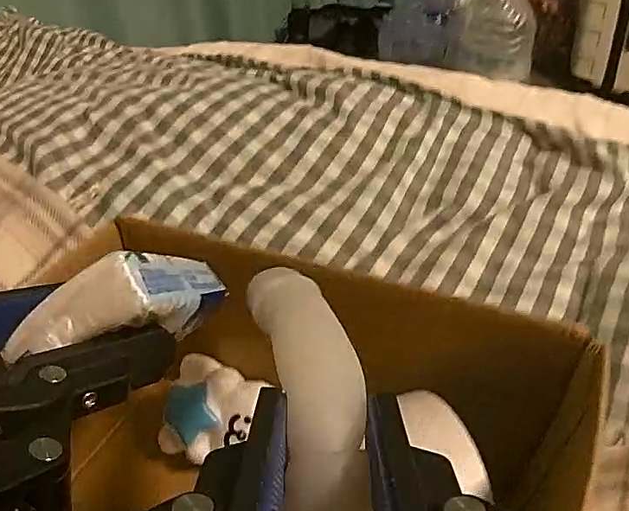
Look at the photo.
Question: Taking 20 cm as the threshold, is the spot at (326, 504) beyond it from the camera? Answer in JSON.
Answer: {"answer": false}

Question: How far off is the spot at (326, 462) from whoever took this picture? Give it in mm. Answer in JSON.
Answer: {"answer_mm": 110}

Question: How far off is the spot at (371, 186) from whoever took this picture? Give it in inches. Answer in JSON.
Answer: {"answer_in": 14.1}

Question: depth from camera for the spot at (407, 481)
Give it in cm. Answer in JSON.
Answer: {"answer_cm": 8.3}

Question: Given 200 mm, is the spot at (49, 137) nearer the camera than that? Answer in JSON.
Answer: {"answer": false}

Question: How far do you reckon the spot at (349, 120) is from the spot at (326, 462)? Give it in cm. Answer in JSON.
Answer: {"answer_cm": 32.0}

